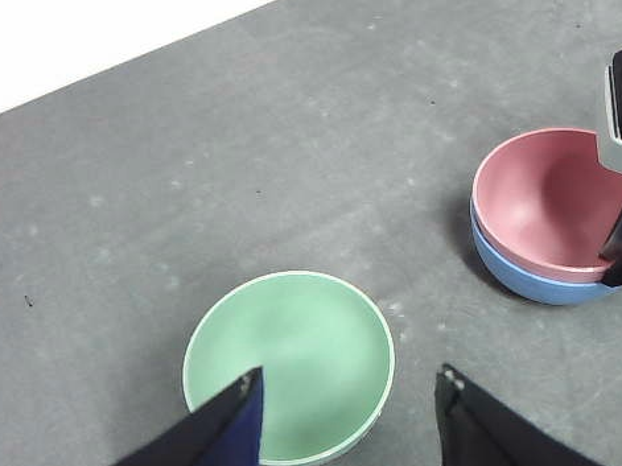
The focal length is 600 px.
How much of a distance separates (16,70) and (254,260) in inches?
15.35

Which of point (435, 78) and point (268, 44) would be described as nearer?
point (435, 78)

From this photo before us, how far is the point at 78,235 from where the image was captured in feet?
2.022

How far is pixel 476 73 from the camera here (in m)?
0.710

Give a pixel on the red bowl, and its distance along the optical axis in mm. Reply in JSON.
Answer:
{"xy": [547, 203], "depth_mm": 529}

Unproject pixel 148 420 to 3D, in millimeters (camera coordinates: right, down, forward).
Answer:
(-130, 151, 486)

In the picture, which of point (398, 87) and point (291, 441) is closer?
point (291, 441)

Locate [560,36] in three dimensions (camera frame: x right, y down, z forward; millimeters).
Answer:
(307, -242, 737)

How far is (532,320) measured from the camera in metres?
0.501

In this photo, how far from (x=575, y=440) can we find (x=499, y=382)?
0.226 feet

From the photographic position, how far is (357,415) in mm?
421

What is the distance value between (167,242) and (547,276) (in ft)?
1.172

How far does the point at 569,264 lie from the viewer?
0.501 m

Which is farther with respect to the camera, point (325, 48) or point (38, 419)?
point (325, 48)

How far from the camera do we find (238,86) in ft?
2.426

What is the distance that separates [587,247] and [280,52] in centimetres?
45.3

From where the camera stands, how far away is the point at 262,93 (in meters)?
0.726

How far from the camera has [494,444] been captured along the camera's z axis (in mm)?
91
